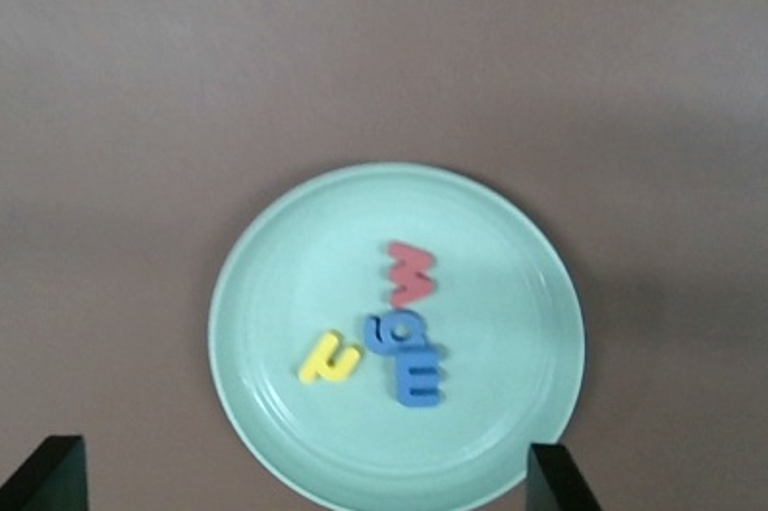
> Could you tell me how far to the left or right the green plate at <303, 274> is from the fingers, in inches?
left 0.7 in
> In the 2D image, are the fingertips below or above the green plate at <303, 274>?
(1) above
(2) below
(2)
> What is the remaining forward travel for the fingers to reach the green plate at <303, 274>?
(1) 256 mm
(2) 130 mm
(1)
